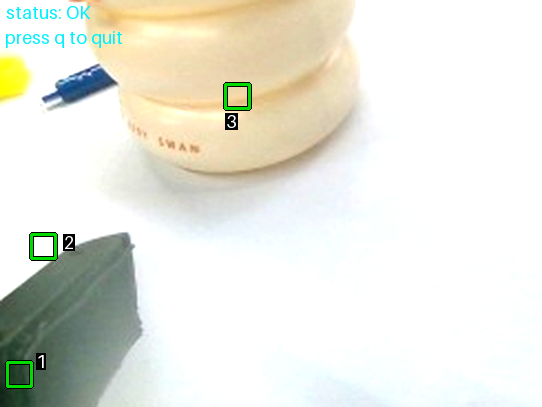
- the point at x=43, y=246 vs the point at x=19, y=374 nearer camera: The point at x=19, y=374.
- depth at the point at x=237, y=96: 0.165 m.
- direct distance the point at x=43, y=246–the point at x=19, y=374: 0.137 m.
